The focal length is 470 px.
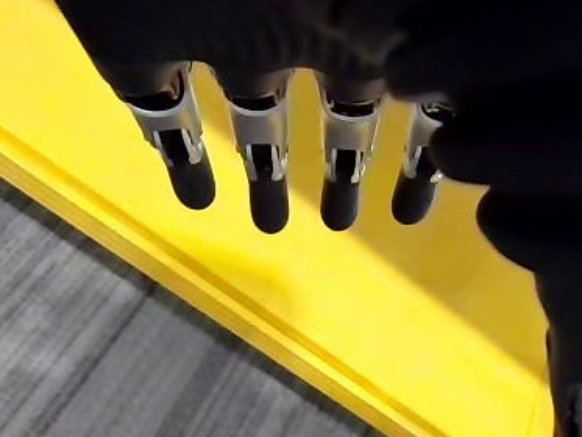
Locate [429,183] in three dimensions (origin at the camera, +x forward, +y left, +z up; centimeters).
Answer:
(16.5, -4.9, 1.2)

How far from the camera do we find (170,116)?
13.7 centimetres

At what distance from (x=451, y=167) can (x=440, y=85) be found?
13 millimetres

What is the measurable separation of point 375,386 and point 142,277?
0.330 meters

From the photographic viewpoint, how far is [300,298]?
44.5 cm

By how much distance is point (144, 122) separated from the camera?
14.6 cm

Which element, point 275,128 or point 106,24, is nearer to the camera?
point 106,24

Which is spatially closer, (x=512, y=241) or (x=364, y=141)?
(x=512, y=241)

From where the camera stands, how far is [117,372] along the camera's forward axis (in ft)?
1.839

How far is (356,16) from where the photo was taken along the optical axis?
0.223 ft

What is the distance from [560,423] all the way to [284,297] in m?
0.358

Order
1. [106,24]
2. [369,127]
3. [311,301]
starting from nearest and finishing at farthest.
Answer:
[106,24], [369,127], [311,301]

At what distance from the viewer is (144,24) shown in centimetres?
8.8

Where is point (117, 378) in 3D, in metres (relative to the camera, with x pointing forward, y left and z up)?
(0.558, 0.197, -0.186)

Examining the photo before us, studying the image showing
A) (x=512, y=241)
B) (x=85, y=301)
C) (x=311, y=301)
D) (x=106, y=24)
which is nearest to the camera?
(x=512, y=241)

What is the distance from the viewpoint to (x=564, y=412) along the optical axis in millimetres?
88

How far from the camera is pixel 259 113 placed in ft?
0.484

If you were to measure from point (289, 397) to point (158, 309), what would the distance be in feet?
0.653

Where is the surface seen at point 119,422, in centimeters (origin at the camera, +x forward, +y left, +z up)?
(53.9, 19.2, -23.1)

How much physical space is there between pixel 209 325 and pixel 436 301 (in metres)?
0.292

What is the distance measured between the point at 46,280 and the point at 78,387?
5.07 inches

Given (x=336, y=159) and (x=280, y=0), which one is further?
(x=336, y=159)

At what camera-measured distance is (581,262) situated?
0.059m
